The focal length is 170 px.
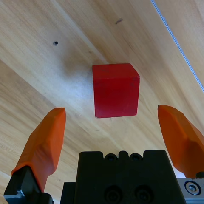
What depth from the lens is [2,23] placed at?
0.149 meters

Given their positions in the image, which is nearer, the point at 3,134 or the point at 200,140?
the point at 200,140

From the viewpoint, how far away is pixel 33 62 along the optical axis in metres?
0.168

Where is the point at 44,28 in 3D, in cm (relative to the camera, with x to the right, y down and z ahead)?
(-5.3, -6.8, 15.4)

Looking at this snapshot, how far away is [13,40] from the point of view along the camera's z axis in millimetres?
157

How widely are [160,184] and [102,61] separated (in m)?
0.135

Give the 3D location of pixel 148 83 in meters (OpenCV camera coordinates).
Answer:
(0.053, -0.021, 0.190)

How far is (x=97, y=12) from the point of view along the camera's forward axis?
15.1 cm

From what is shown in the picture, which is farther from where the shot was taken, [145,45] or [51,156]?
[145,45]

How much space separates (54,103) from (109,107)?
0.243 feet

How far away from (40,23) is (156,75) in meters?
0.129

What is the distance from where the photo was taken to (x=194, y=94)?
0.202m

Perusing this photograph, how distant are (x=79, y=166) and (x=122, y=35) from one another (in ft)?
0.436

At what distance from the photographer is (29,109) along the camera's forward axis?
0.194 meters

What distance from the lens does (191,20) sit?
6.31 inches

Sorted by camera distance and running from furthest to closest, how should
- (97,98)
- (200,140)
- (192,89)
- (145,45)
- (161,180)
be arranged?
(192,89)
(145,45)
(97,98)
(200,140)
(161,180)

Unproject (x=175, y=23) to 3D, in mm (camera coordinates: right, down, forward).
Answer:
(71, -76, 160)

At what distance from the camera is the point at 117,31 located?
0.160m

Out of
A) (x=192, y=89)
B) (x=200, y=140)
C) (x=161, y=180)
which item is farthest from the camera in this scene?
(x=192, y=89)

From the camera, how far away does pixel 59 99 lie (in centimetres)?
19.1

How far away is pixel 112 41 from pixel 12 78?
110 mm

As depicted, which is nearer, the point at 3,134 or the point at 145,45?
the point at 145,45
